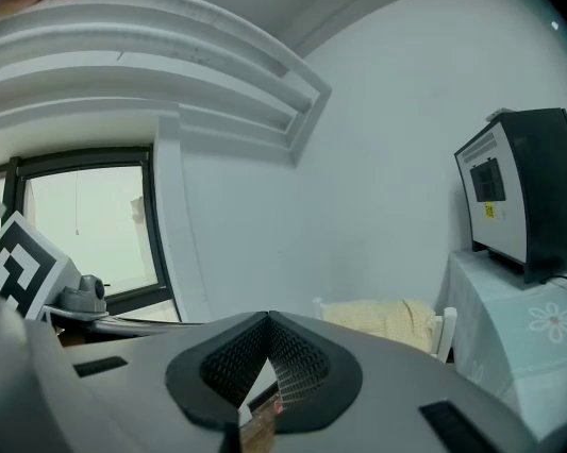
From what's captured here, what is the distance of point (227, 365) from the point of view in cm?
6.0

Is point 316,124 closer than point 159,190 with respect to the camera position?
No

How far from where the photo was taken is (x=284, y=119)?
131.7cm

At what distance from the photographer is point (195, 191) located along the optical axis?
2.411 feet

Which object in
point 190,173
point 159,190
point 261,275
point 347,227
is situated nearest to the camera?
point 159,190

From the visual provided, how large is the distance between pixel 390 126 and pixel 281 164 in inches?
32.31

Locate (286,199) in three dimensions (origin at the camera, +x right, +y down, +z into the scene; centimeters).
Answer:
(2.5, -20.4, 120.1)

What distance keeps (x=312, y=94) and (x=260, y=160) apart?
0.743 metres

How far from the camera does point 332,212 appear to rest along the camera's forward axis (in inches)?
46.47

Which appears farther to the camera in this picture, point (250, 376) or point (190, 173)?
point (190, 173)

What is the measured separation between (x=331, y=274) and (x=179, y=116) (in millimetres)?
1475

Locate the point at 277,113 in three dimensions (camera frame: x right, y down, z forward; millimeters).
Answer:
(-39, -967, 1217)

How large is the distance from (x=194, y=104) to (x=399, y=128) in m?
1.289

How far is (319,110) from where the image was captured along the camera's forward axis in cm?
112.2

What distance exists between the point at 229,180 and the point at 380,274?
3.744 ft

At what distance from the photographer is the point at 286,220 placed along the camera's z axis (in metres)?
1.153

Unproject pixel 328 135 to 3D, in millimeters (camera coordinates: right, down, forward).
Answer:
(344, -685, 1118)

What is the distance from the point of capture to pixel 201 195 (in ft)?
2.481

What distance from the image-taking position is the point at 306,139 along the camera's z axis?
1.247 m

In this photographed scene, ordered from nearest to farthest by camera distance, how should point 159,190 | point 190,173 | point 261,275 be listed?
point 159,190 < point 190,173 < point 261,275

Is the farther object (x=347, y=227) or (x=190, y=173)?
(x=347, y=227)

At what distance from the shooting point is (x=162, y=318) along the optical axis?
69.3 cm

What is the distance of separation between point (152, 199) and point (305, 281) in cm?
116.5
